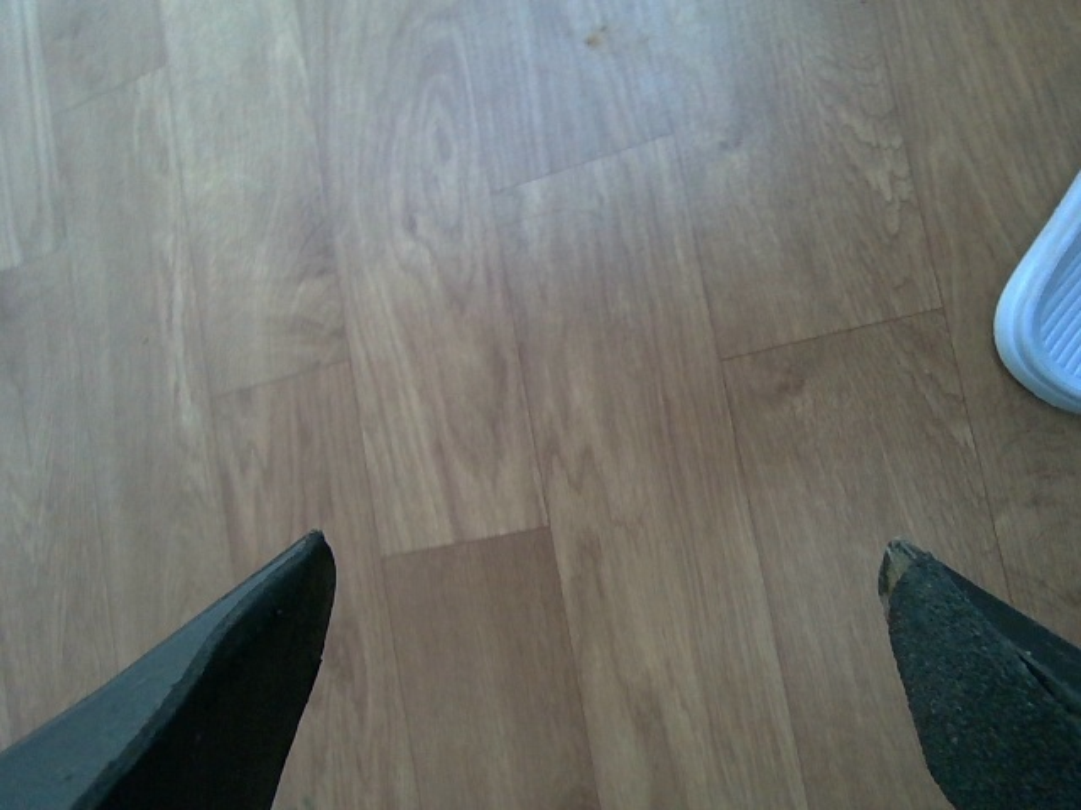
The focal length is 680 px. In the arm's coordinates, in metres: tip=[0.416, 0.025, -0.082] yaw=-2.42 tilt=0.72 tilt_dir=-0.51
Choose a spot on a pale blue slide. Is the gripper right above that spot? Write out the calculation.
Pale blue slide: at (1037, 319)
Going straight down, the gripper lands at: (688, 528)
Gap right in the picture ≈ 0.154 m
Gap up in the picture ≈ 0.095 m
Picture right, in the arm's axes = (cos(yaw), sin(yaw)) = (cos(-2.42), sin(-2.42)) = (-0.751, -0.661)
Picture up, in the arm's axes = (-sin(yaw), cos(yaw)) = (0.661, -0.751)
Move = gap right × picture right + gap up × picture up = 0.154 × (-0.751, -0.661) + 0.095 × (0.661, -0.751) = (-0.053, -0.173) m
Goal = tip + move = (0.416, 0.025) + (-0.053, -0.173) = (0.363, -0.148) m
Length of the move = √((-0.053)² + (-0.173)²) = 0.181 m
Lined up (within 0.02 m)? 0.181 ≥ 0.02, so no
